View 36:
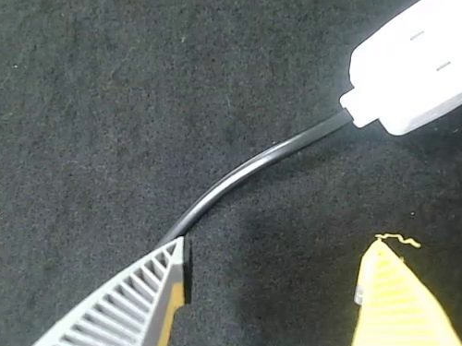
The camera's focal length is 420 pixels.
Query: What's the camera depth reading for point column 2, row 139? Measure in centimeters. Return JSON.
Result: {"result_cm": 17.6}
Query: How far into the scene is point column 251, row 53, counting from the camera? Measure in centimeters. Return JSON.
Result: {"result_cm": 15.6}
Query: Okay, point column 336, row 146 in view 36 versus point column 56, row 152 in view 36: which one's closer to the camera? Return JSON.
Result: {"result": "point column 336, row 146 in view 36"}
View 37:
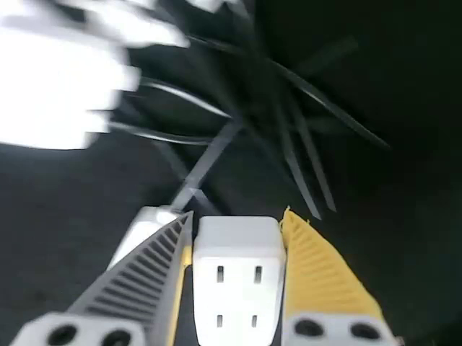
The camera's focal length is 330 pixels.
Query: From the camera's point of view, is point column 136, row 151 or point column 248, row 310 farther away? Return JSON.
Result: {"result": "point column 136, row 151"}
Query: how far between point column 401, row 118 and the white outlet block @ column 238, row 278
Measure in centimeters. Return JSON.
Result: {"result_cm": 12.6}
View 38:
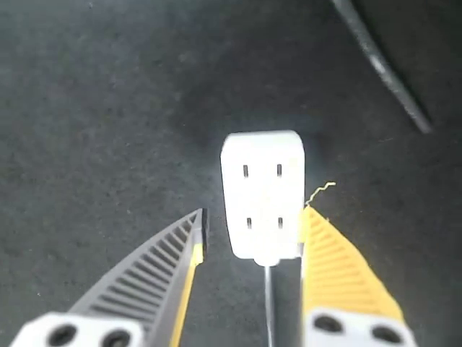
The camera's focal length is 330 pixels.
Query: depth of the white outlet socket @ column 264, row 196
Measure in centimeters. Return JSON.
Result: {"result_cm": 12.1}
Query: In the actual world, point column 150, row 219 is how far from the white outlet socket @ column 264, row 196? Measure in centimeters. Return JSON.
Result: {"result_cm": 5.9}
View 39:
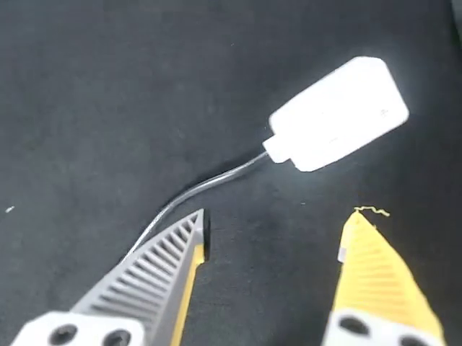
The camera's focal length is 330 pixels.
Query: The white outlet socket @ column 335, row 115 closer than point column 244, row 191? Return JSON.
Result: {"result": true}
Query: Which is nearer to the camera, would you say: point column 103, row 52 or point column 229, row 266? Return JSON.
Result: {"result": "point column 103, row 52"}
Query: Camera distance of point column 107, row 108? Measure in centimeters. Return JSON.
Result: {"result_cm": 15.4}
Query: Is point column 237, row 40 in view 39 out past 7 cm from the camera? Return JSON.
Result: {"result": true}
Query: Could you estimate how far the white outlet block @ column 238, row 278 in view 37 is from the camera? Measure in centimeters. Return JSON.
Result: {"result_cm": 11.6}
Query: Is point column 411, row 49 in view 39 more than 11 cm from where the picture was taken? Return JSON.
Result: {"result": true}
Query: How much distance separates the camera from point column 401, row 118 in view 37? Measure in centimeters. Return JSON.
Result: {"result_cm": 17.6}
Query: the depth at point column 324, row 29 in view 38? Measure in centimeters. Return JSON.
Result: {"result_cm": 11.6}
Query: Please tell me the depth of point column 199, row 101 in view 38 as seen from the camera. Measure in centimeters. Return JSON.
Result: {"result_cm": 13.0}
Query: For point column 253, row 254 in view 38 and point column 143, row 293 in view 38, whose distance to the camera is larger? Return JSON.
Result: {"result": "point column 253, row 254 in view 38"}
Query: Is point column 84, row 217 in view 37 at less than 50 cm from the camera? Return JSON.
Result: {"result": true}
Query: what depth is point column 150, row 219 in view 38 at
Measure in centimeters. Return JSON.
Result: {"result_cm": 15.2}
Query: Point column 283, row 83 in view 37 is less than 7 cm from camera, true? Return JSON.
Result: {"result": false}
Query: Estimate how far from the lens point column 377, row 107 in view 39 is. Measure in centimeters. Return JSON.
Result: {"result_cm": 12.8}
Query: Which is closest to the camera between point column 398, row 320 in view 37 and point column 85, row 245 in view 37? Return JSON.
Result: {"result": "point column 85, row 245 in view 37"}
